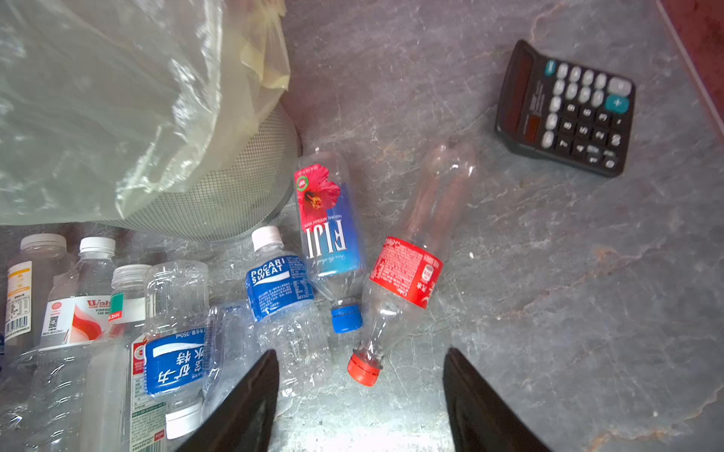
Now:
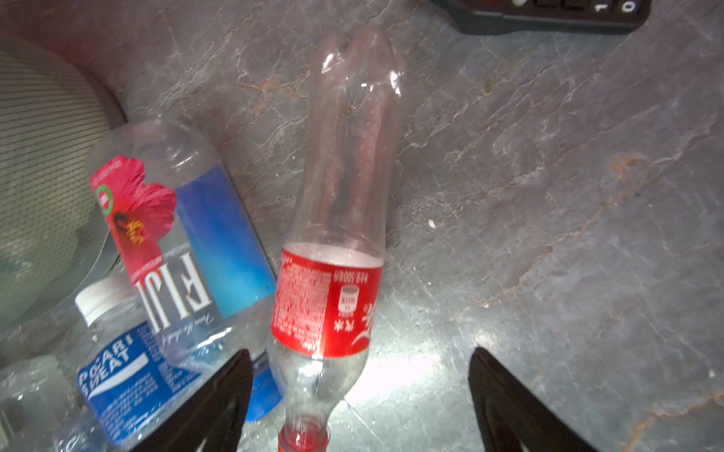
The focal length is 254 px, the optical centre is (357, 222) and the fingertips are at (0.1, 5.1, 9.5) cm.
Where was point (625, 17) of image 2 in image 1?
[608, 169]
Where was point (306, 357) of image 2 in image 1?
[396, 297]
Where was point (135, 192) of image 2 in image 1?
[321, 183]
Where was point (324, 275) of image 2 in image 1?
[418, 255]
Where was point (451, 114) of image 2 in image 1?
[495, 194]
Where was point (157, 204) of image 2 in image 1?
[331, 192]
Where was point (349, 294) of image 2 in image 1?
[428, 270]
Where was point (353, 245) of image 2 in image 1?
[432, 245]
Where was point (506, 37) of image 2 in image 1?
[536, 160]
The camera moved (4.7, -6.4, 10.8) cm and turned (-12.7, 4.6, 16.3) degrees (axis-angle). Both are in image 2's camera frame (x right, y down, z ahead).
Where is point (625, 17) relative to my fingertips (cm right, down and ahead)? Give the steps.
In image 1: (608, 169)
Lens distortion: small
Corrected for the turn = (608, 169) rotated by (12.7, -4.6, -16.3) degrees = (561, 43)
Disparity in x = 561 - 625 = -64 px
Pixels from centre = 561 - 357 = 204 px
Depth = (focal length * move right - pixels from centre * move ahead) / disparity = (254 * 4.7 - 204 * 10.8) / (-64) = (1193.8 - 2203.2) / (-64) = -1009.4 / (-64) = 15.8 cm
Right of the camera ≈ 16.7 cm
Down from the camera ≈ -11.9 cm
Offset = (right, down, depth) - fingertips = (16.7, -11.9, 15.8) - (0.1, 5.1, 9.5) = (16.6, -17.0, 6.3) cm
Would the fingertips close on that exact spot? no
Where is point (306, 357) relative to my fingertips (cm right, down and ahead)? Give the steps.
In image 1: (396, 297)
Lens distortion: small
Corrected for the turn = (396, 297) rotated by (12.7, -4.6, -16.3) degrees = (385, 229)
Disparity in y = 229 - 357 = -128 px
Pixels from centre = 229 - 222 = 7 px
Depth = (focal length * move down - pixels from centre * move ahead) / disparity = (254 * (-6.4) - 7 * 10.8) / (-128) = (-1625.6 - 75.6) / (-128) = -1701.2 / (-128) = 13.3 cm
Right of the camera ≈ -2.7 cm
Down from the camera ≈ 6.7 cm
Offset = (right, down, depth) - fingertips = (-2.7, 6.7, 13.3) - (0.1, 5.1, 9.5) = (-2.8, 1.6, 3.8) cm
Would the fingertips close on that exact spot? no
